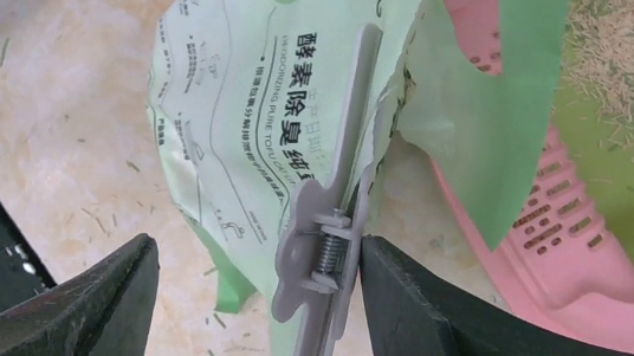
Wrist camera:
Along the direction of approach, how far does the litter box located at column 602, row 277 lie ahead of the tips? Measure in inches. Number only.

2.2

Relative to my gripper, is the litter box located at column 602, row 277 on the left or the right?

right

